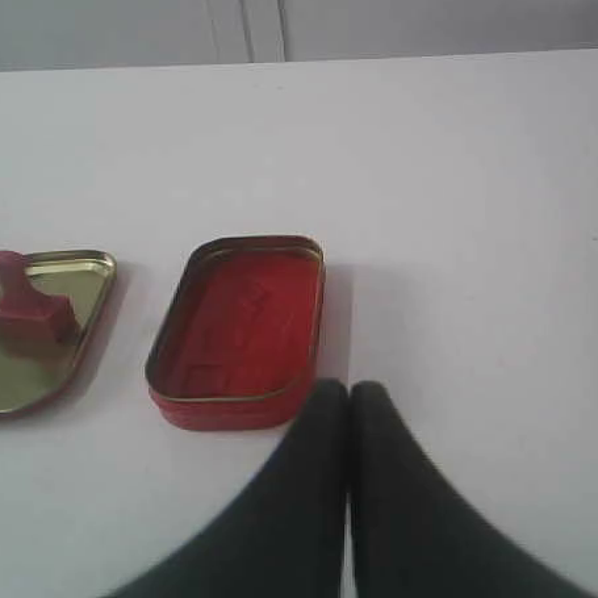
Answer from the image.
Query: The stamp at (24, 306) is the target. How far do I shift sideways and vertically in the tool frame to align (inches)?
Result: 7.3 in to the left; 3.6 in down
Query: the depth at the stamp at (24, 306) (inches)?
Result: 15.1 in
